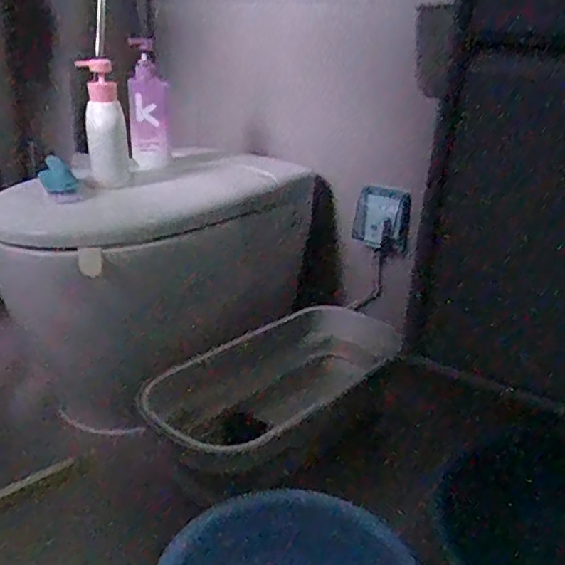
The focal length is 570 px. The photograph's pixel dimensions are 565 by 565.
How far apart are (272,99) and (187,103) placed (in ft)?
1.23

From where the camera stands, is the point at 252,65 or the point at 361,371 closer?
the point at 361,371

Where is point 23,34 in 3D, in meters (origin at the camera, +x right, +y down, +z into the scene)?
(-0.640, -0.611, 1.397)

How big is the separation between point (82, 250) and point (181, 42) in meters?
0.97

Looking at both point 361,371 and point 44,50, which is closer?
point 361,371

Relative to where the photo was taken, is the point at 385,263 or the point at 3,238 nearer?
the point at 3,238

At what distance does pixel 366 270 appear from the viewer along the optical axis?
1.45m

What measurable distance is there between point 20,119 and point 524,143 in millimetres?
1313

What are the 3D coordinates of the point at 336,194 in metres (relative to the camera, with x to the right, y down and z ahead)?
(0.139, -0.227, 1.463)

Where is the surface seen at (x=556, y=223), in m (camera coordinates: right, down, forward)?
(0.245, -0.053, 0.508)

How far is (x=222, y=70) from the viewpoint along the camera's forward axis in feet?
5.00

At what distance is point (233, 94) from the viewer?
5.103ft

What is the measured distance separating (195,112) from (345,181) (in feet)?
1.82

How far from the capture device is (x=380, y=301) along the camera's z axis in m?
1.47

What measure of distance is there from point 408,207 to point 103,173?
0.66 metres

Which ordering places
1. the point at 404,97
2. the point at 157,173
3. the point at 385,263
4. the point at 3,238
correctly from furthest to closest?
the point at 385,263, the point at 157,173, the point at 404,97, the point at 3,238

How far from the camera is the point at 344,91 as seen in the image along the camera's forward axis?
1212 mm

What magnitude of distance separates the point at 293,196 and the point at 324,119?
7.70 inches

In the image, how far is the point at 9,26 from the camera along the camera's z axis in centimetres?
138.9

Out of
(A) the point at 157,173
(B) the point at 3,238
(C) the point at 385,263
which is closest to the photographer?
(B) the point at 3,238

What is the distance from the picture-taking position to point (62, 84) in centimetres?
144.8

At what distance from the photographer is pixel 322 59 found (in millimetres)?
1219

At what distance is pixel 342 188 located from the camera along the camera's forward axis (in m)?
1.43
